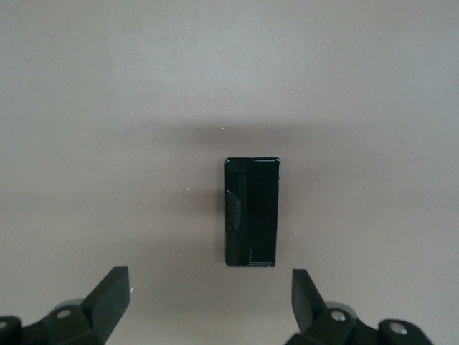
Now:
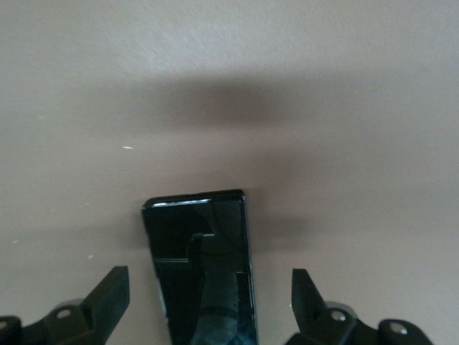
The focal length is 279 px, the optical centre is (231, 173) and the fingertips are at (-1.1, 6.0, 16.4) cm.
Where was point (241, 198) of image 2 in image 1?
[277, 160]
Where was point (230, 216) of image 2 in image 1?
[270, 171]
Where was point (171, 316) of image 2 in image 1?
[227, 237]
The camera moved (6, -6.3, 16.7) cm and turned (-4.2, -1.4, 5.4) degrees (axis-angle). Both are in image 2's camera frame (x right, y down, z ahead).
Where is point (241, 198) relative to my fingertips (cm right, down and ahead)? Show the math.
In image 1: (277, 160)
Lens distortion: small
Corrected for the turn = (277, 160) rotated by (4.2, 1.4, -5.4) degrees = (282, 135)
Disparity in y = 135 - 198 = -63 px
Pixels from centre = 135 - 173 = -38 px
Depth = (focal length * move down - pixels from centre * move ahead) / disparity = (279 * (-6.3) - (-38) * 16.7) / (-63) = (-1757.7 - (-634.6)) / (-63) = -1123.1 / (-63) = 17.8 cm
Right of the camera = (x - centre x) * depth / focal length = (241 - 231) * 17.8 / 279 = 0.6 cm
Down from the camera = (y - centre y) * depth / focal length = (198 - 173) * 17.8 / 279 = 1.6 cm
Offset = (right, down, depth) - fingertips = (0.6, 1.6, 17.8) - (-1.1, 6.0, 16.4) = (1.7, -4.4, 1.4) cm
Between the fingers? no
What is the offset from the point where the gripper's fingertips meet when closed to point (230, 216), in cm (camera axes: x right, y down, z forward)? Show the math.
In image 1: (270, 171)
Lens distortion: small
Corrected for the turn = (270, 171) rotated by (4.2, 1.4, -5.4) degrees = (276, 146)
Disparity in y = 146 - 216 = -70 px
Pixels from centre = 146 - 173 = -27 px
Depth = (focal length * move down - pixels from centre * move ahead) / disparity = (279 * (-6.3) - (-27) * 16.7) / (-70) = (-1757.7 - (-450.9)) / (-70) = -1306.8 / (-70) = 18.7 cm
Right of the camera = (x - centre x) * depth / focal length = (230 - 231) * 18.7 / 279 = -0.1 cm
Down from the camera = (y - centre y) * depth / focal length = (216 - 173) * 18.7 / 279 = 2.9 cm
Offset = (right, down, depth) - fingertips = (-0.1, 2.9, 18.7) - (-1.1, 6.0, 16.4) = (1.0, -3.1, 2.3) cm
Between the fingers? no
